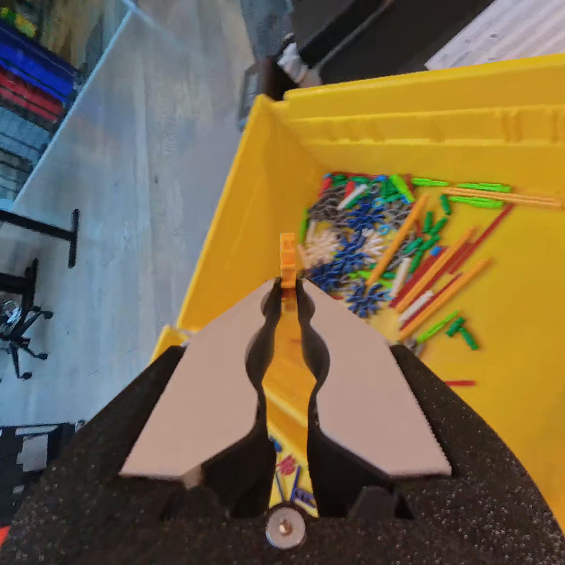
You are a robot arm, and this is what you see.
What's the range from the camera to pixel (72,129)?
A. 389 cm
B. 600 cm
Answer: A
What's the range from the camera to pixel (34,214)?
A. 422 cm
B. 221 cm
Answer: A
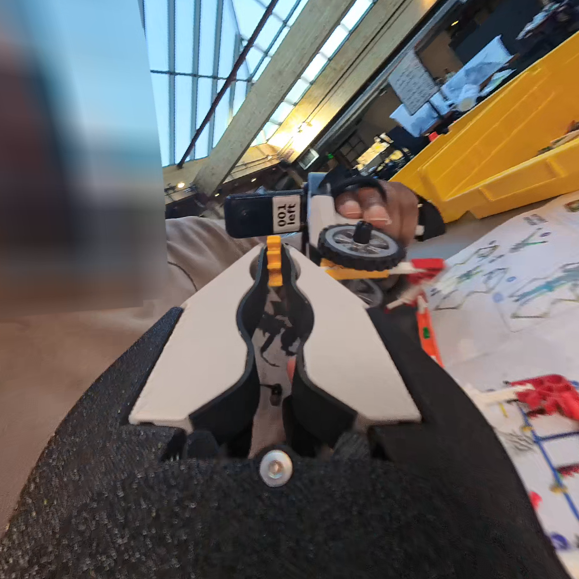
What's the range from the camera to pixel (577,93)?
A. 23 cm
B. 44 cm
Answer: B
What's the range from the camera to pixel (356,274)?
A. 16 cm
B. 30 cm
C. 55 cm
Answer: A
